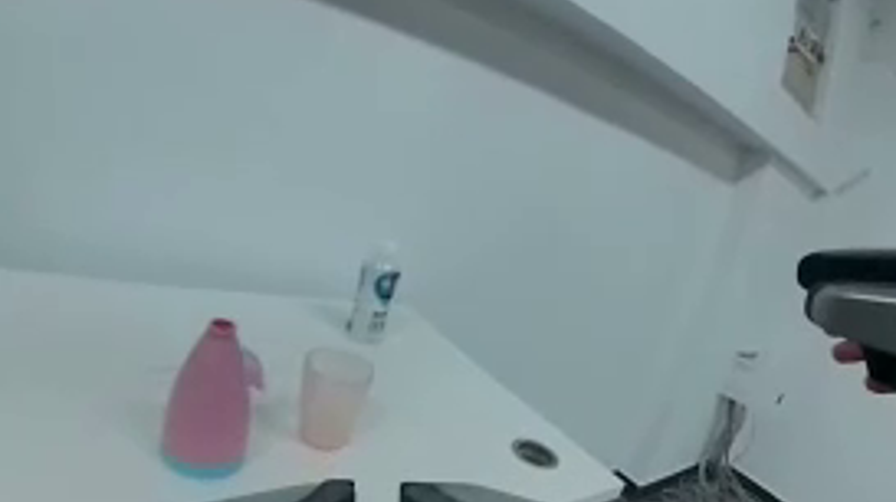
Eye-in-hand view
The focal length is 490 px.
A grasp on the container requires a jaw opening of about 7.7 centimetres.
Comparing the cup with the container, the object at greater depth is the cup.
The actual distance between the container @ (208, 401) and the cup @ (333, 395) is close to 13.5 centimetres.
